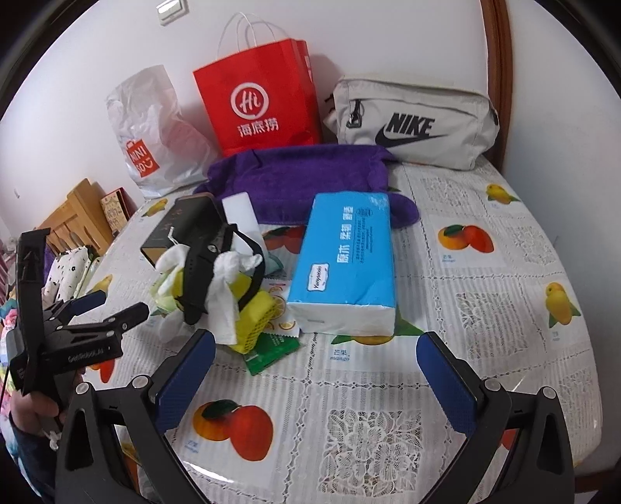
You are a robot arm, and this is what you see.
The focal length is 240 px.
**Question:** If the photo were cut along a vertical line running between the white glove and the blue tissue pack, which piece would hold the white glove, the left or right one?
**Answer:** left

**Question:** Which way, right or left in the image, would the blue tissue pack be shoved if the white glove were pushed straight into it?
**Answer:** right

